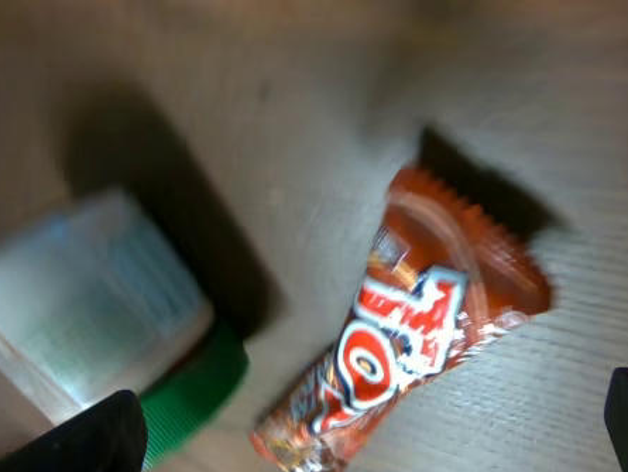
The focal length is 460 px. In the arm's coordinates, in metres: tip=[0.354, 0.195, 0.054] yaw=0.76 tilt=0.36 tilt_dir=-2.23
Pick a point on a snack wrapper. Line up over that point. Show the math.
Snack wrapper: pixel (453, 288)
Spot straight below the gripper: (412, 318)
Gap right in the image ≈ 0.010 m
Gap up in the image ≈ 0.011 m
Image right, in the arm's axes = (cos(yaw), sin(yaw)) = (cos(0.76), sin(0.76)) = (0.725, 0.689)
Image up, in the arm's axes = (-sin(yaw), cos(yaw)) = (-0.689, 0.725)
Move = gap right * image right + gap up * image up = 0.010 * (0.725, 0.689) + 0.011 * (-0.689, 0.725) = (0.000, 0.015) m
Goal = tip + move = (0.354, 0.195) + (0.000, 0.015) = (0.354, 0.210) m
Distance to move = sqrt(0.000^2 + 0.015^2) = 0.015 m
Lined up before moving (within 0.02 m)? 0.015 < 0.02, so yes
